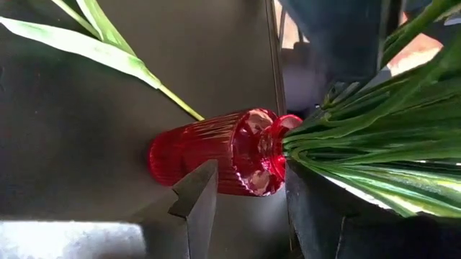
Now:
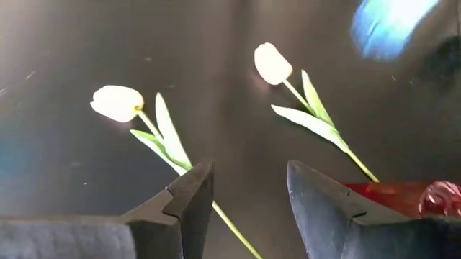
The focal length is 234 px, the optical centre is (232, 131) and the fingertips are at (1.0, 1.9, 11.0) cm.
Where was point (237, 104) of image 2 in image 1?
out of view
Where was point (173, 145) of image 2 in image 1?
out of view
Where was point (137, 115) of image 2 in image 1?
out of view
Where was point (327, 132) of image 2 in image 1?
[124, 62]
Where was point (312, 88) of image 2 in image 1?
out of view
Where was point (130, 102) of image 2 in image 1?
out of view
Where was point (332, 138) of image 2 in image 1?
[134, 71]
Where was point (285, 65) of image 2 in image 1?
out of view
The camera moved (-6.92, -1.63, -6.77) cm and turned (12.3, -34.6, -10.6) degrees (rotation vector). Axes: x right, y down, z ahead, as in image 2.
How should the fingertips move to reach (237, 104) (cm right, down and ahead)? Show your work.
In image 1: out of view, so can't triangulate
Depth ≈ 28.2 cm
Right of the camera = (x - centre x) * depth / focal length = (237 - 232) * 28.2 / 234 = 0.6 cm
Down from the camera = (y - centre y) * depth / focal length = (104 - 131) * 28.2 / 234 = -3.3 cm
Offset = (right, down, depth) - fingertips = (0.6, -3.3, 28.2) - (1.0, 1.9, 11.0) = (-0.4, -5.2, 17.2) cm
Would the fingertips close on that exact spot? no
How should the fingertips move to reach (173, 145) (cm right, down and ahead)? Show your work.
In image 1: out of view, so can't triangulate
Depth ≈ 24.4 cm
Right of the camera = (x - centre x) * depth / focal length = (173 - 232) * 24.4 / 234 = -6.2 cm
Down from the camera = (y - centre y) * depth / focal length = (145 - 131) * 24.4 / 234 = 1.5 cm
Offset = (right, down, depth) - fingertips = (-6.2, 1.5, 24.4) - (1.0, 1.9, 11.0) = (-7.2, -0.4, 13.4) cm
Would the fingertips close on that exact spot? no
